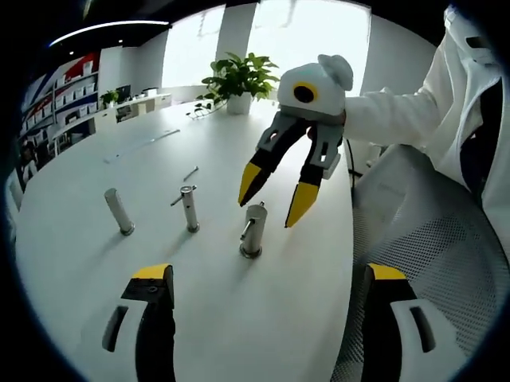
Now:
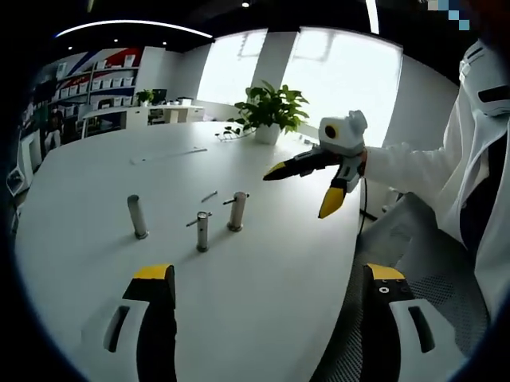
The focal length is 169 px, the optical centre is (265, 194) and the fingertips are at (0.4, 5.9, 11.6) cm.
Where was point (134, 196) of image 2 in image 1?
[111, 190]
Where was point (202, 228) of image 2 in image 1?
[189, 205]
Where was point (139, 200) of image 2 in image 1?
[117, 192]
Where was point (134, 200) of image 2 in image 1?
[112, 195]
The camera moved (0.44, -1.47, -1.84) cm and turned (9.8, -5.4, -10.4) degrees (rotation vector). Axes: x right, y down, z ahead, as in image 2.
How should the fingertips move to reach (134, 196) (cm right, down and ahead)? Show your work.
In image 1: (111, 190)
Lens distortion: too large to triangulate
Depth by eye ≈ 17.9 cm
Right of the camera ≈ -17.9 cm
Down from the camera ≈ 0.2 cm
Offset = (right, down, depth) - fingertips = (-17.9, 0.2, 17.9) - (0.4, 5.9, 11.6) = (-18.3, -5.7, 6.3) cm
Would closing now pinch that exact spot? no
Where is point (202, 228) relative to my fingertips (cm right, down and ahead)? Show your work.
In image 1: (189, 205)
Lens distortion: small
With the camera's turn undone = (189, 205) rotated by (-9.8, 5.4, 10.4) degrees = (203, 221)
Parallax in y = 221 - 228 = -7 px, too small to triangulate
Depth by eye ≈ 20.0 cm
Right of the camera ≈ -7.9 cm
Down from the camera ≈ 4.3 cm
Offset = (right, down, depth) - fingertips = (-7.9, 4.3, 20.0) - (0.4, 5.9, 11.6) = (-8.3, -1.6, 8.4) cm
Would closing now pinch that exact spot? no
